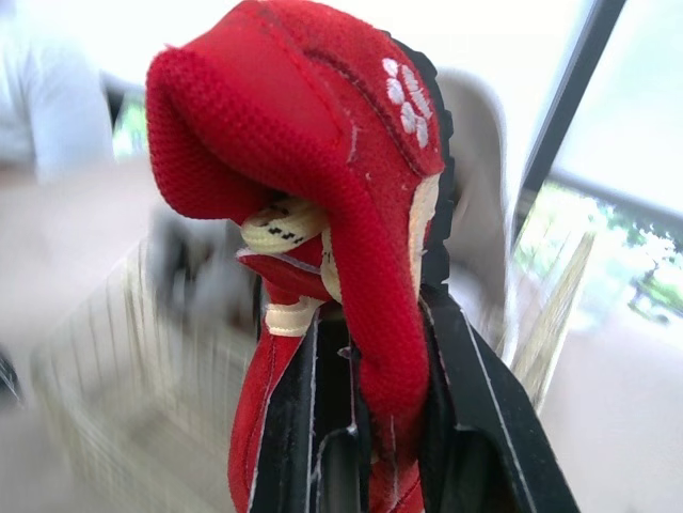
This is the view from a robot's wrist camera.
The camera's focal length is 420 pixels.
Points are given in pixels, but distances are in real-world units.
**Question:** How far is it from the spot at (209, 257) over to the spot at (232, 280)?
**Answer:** 1.7 centimetres

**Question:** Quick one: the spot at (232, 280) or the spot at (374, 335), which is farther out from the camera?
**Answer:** the spot at (232, 280)

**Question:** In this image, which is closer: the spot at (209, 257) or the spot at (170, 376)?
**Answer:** the spot at (209, 257)

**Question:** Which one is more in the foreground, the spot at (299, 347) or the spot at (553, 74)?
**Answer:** the spot at (299, 347)

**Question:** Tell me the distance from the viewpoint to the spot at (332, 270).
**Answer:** 7.4 centimetres

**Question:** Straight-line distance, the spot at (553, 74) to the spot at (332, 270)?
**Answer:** 67.0 centimetres

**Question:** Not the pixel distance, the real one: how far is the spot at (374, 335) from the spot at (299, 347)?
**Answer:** 1.5 centimetres

